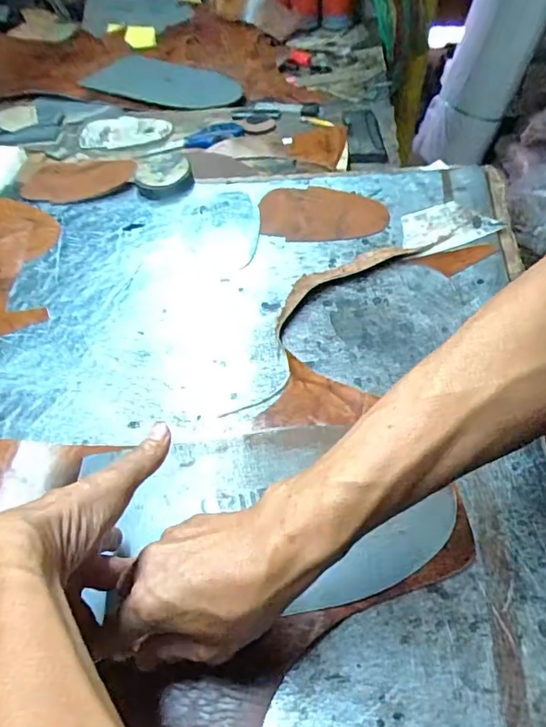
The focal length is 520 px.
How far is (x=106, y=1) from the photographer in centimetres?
112.5

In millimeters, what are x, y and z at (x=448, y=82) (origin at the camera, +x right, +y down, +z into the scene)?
(697, -1117, 2061)

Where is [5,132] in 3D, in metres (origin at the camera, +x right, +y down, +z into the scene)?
(-0.449, -0.387, 0.869)

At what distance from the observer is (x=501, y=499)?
0.40m

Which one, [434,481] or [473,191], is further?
[473,191]

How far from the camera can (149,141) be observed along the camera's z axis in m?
0.84

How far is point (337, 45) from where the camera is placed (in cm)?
108.9

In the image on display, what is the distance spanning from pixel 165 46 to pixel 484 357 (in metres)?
1.09

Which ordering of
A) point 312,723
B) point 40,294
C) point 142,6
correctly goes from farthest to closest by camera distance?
point 142,6 > point 40,294 > point 312,723

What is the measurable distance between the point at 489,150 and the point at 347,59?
1.33 meters

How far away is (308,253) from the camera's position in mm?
601

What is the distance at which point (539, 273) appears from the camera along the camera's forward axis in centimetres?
27.7

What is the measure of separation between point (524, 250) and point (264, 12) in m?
1.05

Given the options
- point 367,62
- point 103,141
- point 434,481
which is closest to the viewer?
point 434,481

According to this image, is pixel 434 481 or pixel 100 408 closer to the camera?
pixel 434 481

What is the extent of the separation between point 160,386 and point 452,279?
323 millimetres

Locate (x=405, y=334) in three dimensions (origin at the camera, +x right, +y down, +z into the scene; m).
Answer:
(0.131, -0.029, 0.513)

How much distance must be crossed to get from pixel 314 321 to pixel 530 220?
1.46m

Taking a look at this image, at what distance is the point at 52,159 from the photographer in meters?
0.82

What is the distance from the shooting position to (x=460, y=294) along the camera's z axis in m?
0.54

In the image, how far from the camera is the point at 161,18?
1140 mm

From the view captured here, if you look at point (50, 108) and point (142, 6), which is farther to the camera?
point (142, 6)

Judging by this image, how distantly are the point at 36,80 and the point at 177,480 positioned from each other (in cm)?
91.1
